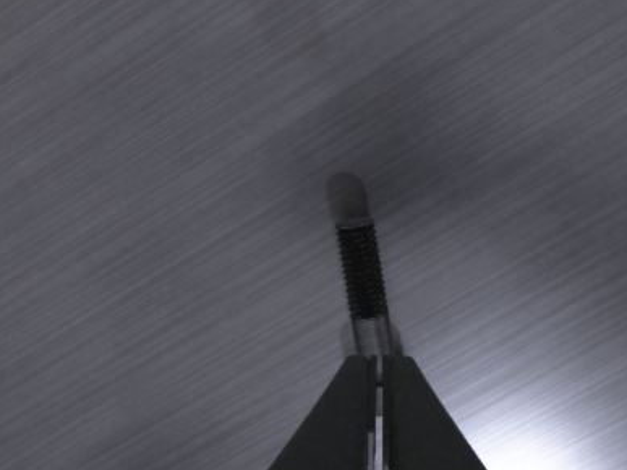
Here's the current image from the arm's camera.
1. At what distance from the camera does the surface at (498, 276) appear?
20.4 centimeters
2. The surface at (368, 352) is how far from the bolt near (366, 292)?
1.8 centimeters
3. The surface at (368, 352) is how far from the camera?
19.7 centimeters
